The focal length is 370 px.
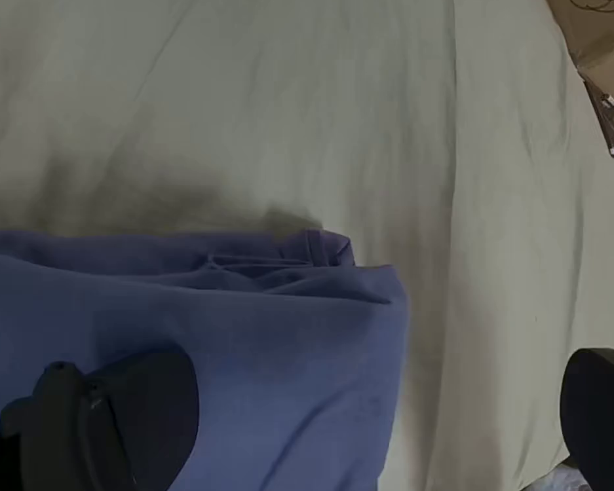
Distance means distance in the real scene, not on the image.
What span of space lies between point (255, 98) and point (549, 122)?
387mm

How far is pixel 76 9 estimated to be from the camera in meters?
0.153

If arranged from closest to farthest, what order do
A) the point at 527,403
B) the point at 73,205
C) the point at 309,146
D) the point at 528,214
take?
the point at 73,205, the point at 309,146, the point at 527,403, the point at 528,214

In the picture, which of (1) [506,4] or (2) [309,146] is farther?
(1) [506,4]

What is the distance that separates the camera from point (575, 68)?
1.689ft

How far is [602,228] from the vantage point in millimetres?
417

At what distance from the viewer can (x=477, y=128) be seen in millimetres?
295

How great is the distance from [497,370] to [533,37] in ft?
1.585

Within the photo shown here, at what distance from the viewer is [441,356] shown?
23.4cm

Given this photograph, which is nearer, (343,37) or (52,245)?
(52,245)

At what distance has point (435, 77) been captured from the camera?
27.8 centimetres

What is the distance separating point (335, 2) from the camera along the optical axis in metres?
0.238

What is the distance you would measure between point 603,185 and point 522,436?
429mm

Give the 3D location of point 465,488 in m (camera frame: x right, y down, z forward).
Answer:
(0.105, 0.186, 0.225)

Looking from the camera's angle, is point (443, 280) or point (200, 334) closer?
point (200, 334)

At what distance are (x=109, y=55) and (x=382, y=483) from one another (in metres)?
0.282

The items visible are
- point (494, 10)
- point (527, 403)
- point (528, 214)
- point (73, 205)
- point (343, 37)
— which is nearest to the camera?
point (73, 205)

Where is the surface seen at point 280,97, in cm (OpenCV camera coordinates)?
(-1.8, -8.5, 20.6)

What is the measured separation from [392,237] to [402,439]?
12.9cm

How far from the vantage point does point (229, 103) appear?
191 mm

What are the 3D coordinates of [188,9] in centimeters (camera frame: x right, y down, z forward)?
(-7.6, -13.3, 18.4)

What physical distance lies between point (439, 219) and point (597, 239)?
1.082 ft

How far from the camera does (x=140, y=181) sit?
6.51 inches
